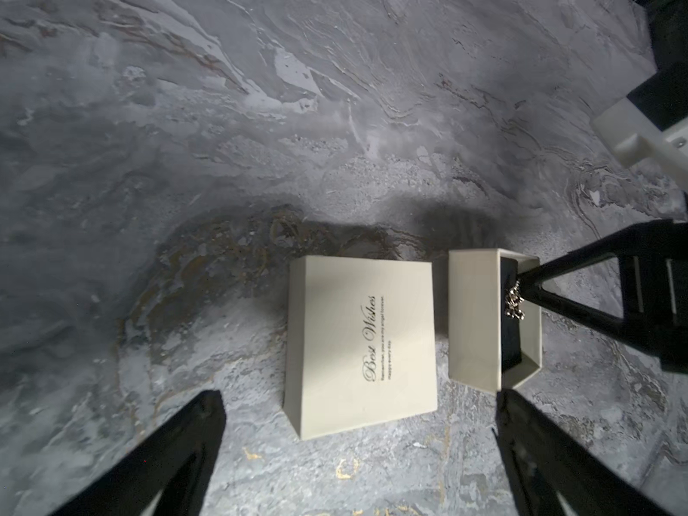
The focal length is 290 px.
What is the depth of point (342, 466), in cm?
17.0
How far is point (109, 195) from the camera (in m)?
0.139
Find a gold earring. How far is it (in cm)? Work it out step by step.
Location: (514, 302)
Edge pixels: (514, 284), (514, 318)
Size in the image = 318 - 284 = 34 px
True size ~ 2.4 cm
Distance from the camera = focal length * true size / size in the image = 290 * 2.4 / 34 = 20.5 cm
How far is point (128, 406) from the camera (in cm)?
13.2
